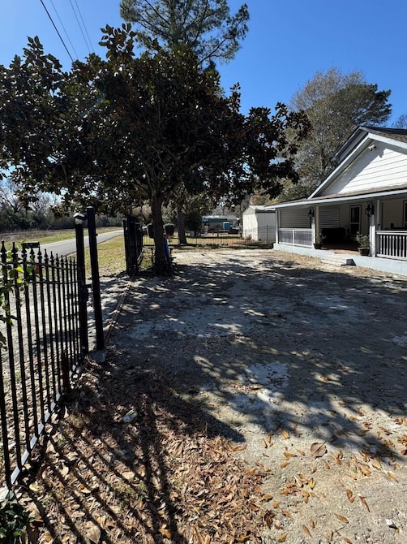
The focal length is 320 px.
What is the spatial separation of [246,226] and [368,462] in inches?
1192

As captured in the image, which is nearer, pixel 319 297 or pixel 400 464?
pixel 400 464

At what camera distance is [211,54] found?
1620 cm

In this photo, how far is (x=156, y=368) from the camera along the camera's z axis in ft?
13.5

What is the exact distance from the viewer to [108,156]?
785 centimetres

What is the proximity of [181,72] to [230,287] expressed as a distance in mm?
5649

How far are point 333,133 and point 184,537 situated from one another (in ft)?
89.1

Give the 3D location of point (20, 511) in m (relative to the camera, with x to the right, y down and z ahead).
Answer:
(-0.89, 1.16, 1.70)

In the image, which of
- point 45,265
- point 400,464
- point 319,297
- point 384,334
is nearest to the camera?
point 400,464

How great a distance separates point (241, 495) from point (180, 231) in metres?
23.9

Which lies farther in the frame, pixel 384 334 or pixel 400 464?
pixel 384 334

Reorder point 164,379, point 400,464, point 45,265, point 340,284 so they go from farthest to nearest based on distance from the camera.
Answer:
point 340,284 > point 164,379 > point 45,265 > point 400,464

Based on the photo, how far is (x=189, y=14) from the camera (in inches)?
599

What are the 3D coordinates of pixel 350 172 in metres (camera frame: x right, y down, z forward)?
(6.76, -4.59, 13.95)

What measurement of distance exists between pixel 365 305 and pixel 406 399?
3.72 m

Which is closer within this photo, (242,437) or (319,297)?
(242,437)

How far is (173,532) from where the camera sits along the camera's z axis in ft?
6.54

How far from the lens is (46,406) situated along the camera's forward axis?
10.7 feet

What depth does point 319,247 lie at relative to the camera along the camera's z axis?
50.0 feet

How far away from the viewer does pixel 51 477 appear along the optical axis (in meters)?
2.45

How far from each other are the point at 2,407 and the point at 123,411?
54.5 inches

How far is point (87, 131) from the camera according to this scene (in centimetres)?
773

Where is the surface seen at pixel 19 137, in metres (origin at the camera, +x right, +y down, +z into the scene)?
(-4.44, -3.29, 7.76)
